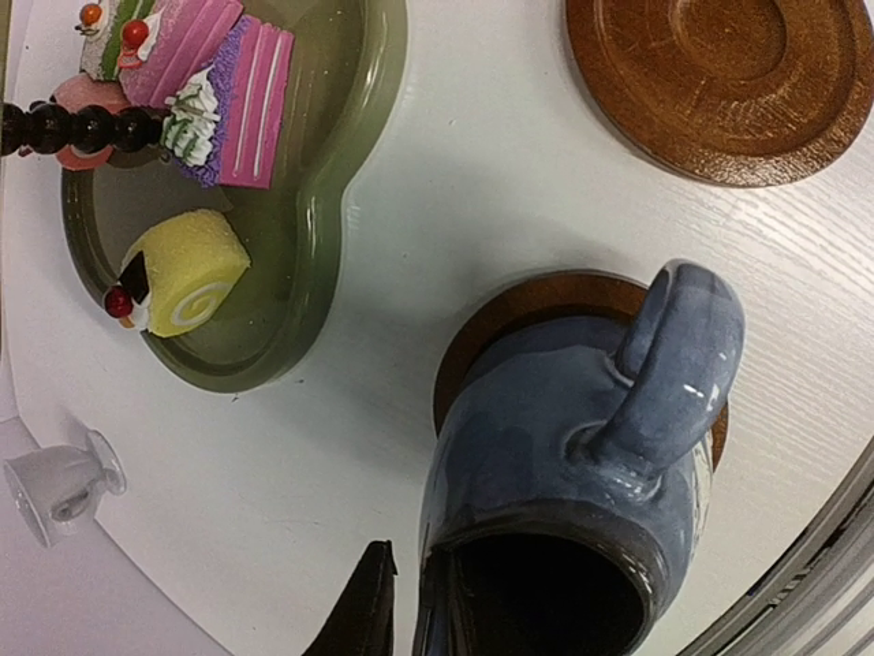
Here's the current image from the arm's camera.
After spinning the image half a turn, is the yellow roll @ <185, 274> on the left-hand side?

no

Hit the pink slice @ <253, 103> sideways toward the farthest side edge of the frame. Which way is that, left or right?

right

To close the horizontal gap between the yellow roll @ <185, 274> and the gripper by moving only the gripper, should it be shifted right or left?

left

